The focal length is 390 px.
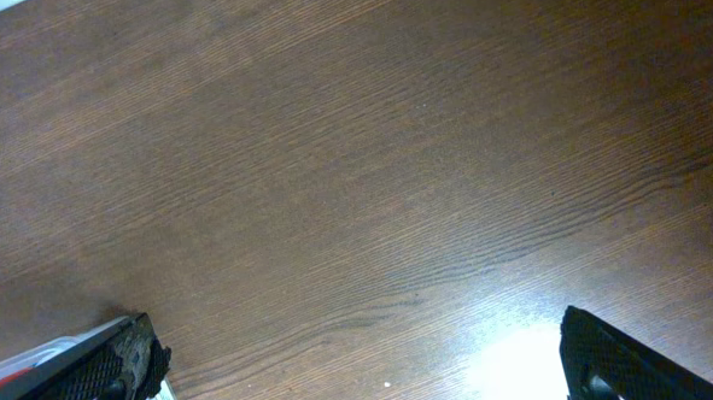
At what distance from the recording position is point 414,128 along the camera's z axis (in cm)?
37.2

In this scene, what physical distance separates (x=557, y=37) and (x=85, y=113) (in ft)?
1.508

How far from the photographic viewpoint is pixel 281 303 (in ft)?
1.219

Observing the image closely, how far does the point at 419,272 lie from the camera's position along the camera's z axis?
375mm

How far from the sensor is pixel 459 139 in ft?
1.224

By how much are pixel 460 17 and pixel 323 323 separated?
1.048 feet

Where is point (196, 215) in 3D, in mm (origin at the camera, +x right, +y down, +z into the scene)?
(-153, 14, 368)

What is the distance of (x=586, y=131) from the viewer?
37.6cm

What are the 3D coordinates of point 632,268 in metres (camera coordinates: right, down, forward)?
(0.263, 0.065, 0.380)

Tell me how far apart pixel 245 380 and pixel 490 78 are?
14.58 inches

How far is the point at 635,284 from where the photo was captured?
14.98 inches

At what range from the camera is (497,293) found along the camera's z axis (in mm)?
377

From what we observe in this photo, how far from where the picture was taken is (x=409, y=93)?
0.371 m

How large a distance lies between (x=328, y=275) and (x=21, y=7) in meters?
0.394

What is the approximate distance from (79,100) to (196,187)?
0.466 ft

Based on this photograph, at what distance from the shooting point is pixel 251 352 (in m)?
0.372

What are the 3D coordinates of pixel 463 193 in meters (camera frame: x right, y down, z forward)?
(0.101, -0.006, 0.374)

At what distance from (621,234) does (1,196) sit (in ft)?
1.958
